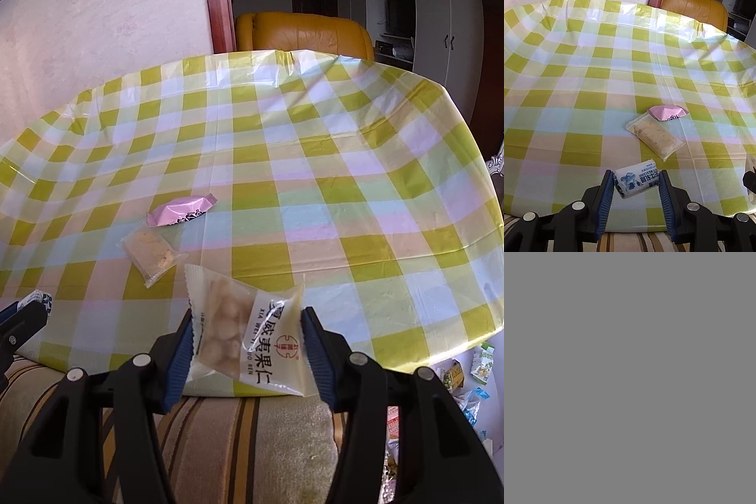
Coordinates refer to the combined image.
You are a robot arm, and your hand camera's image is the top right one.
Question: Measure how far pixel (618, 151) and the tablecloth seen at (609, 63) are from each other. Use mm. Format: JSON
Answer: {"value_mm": 282}

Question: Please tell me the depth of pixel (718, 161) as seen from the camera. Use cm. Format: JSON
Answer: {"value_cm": 25.2}

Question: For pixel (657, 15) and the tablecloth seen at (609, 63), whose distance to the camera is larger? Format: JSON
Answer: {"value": "pixel (657, 15)"}

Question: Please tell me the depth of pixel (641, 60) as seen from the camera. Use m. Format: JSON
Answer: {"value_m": 0.458}

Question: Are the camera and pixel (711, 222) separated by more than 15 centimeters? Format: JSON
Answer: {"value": false}

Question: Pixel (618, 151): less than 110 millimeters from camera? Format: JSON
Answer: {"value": false}

